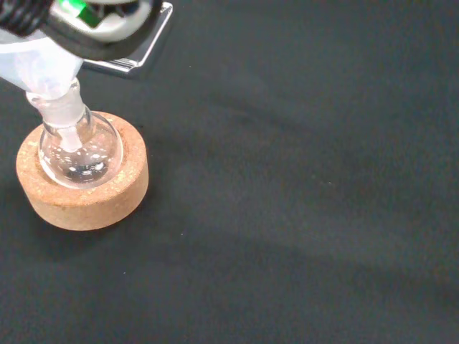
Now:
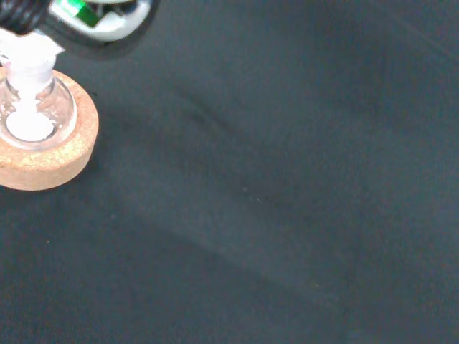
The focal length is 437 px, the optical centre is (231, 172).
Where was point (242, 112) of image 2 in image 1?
[289, 104]
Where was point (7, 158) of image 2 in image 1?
[66, 199]
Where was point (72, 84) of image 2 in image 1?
[114, 118]
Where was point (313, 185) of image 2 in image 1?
[389, 155]
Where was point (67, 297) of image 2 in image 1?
[155, 323]
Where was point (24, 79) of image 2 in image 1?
[58, 114]
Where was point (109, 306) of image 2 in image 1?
[199, 325]
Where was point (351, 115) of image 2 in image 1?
[411, 75]
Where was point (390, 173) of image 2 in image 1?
out of view
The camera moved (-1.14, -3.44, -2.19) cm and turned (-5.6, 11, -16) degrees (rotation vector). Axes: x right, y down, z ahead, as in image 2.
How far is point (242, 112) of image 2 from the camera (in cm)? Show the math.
Match in image 1: (289, 104)
Lens distortion: small
With the camera's turn undone = (289, 104) rotated by (5.6, -11, 16) degrees = (229, 68)
Parallax in y = 68 - 112 = -44 px
Pixels from centre = 68 - 172 = -104 px
Depth = (focal length · move down - pixels from centre · move ahead) / parallax = (437 · (-3.44) - (-104) · (-2.19)) / (-44) = (-1503.28 - 227.76) / (-44) = -1731.04 / (-44) = 39.3 cm
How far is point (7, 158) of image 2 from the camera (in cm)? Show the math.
Match in image 1: (66, 199)
Lens distortion: small
With the camera's turn undone = (66, 199) rotated by (5.6, -11, 16) degrees = (-34, 93)
Parallax in y = 93 - 158 = -65 px
Pixels from centre = 93 - 172 = -79 px
Depth = (focal length · move down - pixels from centre · move ahead) / parallax = (437 · (-3.44) - (-79) · (-2.19)) / (-65) = (-1503.28 - 173.01) / (-65) = -1676.29 / (-65) = 25.8 cm
